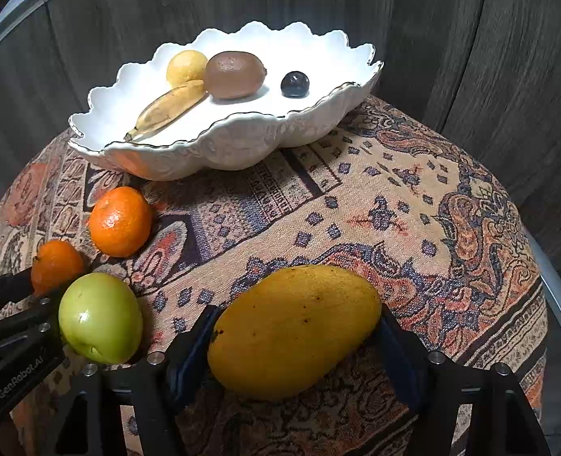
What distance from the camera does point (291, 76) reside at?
0.707 feet

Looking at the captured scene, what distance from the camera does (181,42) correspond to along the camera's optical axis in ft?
1.118

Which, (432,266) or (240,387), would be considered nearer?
(240,387)

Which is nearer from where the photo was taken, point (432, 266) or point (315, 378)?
point (315, 378)

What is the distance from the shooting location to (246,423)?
0.089 metres

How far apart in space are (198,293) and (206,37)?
325 millimetres

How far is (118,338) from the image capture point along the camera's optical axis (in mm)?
87

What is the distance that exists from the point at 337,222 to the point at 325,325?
0.250 feet

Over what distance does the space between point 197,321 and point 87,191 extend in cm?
19.4

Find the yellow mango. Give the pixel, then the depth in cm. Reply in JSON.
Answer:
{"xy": [295, 330], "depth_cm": 8.4}

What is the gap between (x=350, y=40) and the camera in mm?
294

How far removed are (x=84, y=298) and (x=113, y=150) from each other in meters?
0.073

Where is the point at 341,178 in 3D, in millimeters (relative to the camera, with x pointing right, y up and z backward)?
(42, 34, -167)

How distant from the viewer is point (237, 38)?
0.261 metres

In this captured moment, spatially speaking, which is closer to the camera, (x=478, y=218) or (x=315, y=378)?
(x=315, y=378)

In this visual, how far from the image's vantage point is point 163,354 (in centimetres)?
7.4

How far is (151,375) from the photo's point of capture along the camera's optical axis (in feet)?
0.206

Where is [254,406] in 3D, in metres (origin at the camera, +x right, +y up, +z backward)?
(-0.013, -0.082, -0.094)
